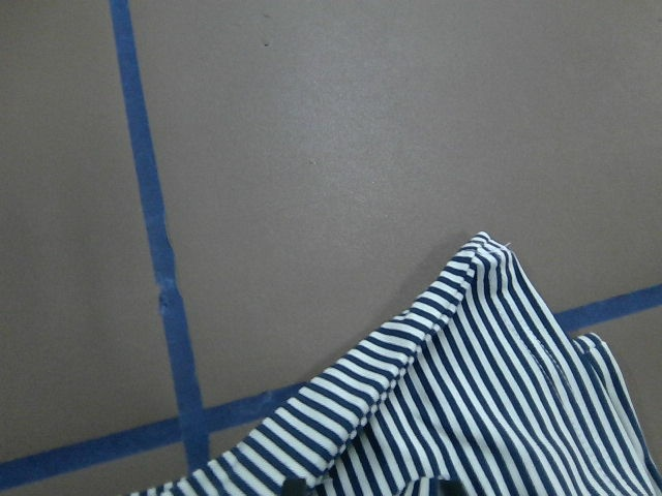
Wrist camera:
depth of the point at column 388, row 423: 7.6 inches.
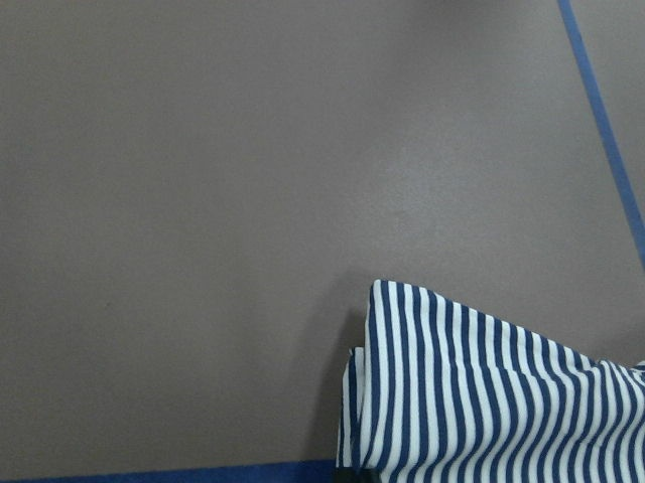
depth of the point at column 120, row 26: 9.2 inches.
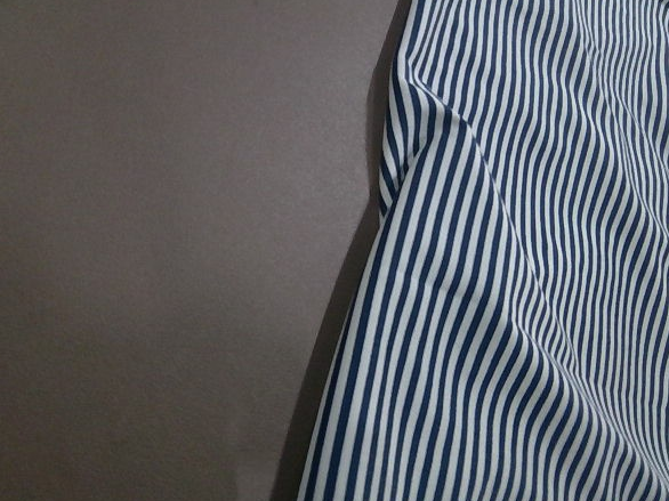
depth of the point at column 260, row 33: 7.9 inches.
